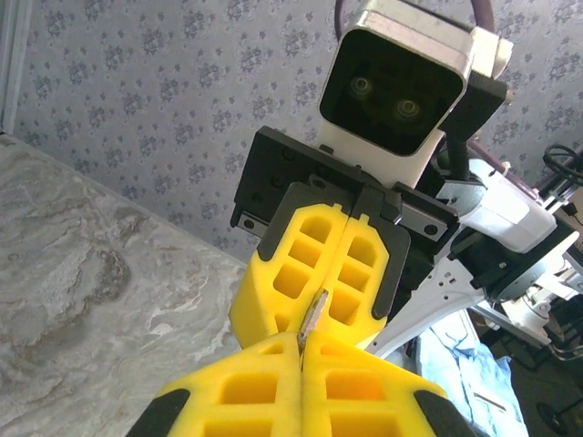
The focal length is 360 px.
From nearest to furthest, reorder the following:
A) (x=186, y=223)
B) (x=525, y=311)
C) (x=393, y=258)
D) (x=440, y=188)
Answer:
1. (x=393, y=258)
2. (x=440, y=188)
3. (x=186, y=223)
4. (x=525, y=311)

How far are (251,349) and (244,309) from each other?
0.145 ft

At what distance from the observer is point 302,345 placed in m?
0.082

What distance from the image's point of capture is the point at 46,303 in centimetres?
48.2

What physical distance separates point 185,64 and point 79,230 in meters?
0.354

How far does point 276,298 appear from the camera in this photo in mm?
115

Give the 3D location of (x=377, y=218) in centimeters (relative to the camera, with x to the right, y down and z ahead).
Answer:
(3.2, 0.0, 14.1)

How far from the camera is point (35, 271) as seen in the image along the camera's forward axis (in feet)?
1.671

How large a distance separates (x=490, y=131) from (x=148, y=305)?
26.30 inches

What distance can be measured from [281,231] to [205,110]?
0.634 metres

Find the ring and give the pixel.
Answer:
(311, 320)

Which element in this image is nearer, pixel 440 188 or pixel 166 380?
pixel 440 188

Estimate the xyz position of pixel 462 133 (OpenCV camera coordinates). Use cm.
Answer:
(6.3, -3.2, 13.4)

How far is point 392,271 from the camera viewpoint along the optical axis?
0.426 ft

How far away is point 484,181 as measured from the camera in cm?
30.7

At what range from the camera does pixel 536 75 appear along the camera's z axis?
60.3 centimetres

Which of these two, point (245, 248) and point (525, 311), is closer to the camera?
point (245, 248)

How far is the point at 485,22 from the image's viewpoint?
0.491 feet
